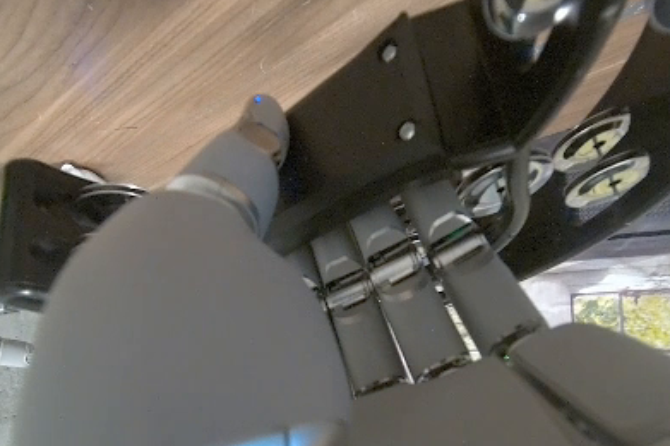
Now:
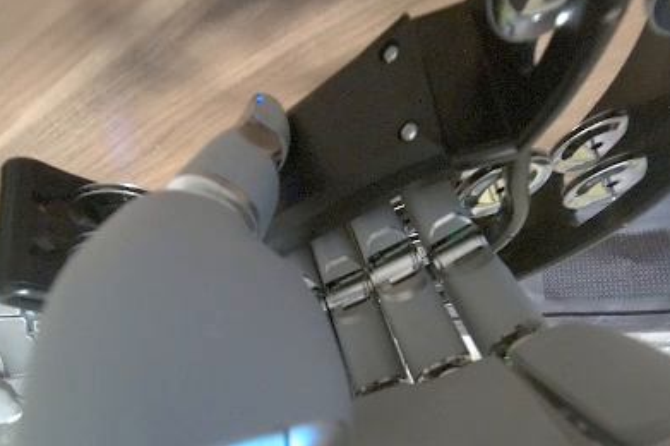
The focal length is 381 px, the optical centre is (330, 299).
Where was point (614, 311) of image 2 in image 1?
[646, 231]
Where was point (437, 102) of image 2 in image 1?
moved
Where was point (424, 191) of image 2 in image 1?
moved
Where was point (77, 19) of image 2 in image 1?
out of view
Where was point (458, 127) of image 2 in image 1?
moved
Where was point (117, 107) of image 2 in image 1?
out of view
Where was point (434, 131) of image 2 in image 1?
moved
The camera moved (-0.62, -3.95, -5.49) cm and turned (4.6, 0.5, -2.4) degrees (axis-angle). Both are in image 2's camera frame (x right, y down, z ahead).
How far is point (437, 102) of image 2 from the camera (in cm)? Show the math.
Same point in image 1: it moved, so can't triangulate
Depth ≈ 10.0 cm
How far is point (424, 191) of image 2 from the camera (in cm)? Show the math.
Same point in image 1: it moved, so can't triangulate
Depth ≈ 10.5 cm
